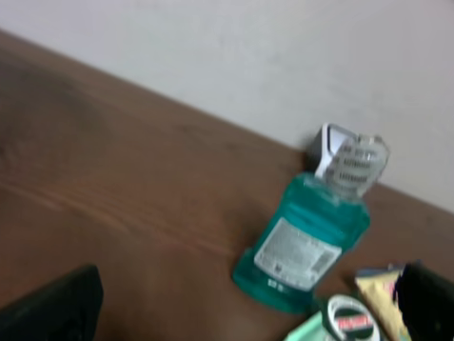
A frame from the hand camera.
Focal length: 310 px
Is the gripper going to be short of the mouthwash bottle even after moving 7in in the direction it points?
No

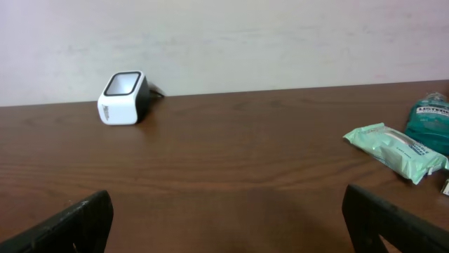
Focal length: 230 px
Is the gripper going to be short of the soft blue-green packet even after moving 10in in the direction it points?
No

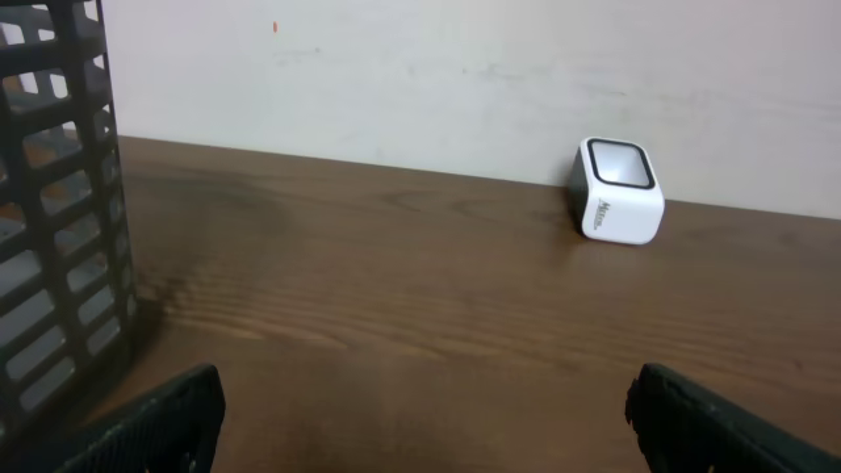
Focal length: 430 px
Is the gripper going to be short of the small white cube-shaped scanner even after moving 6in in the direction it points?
Yes

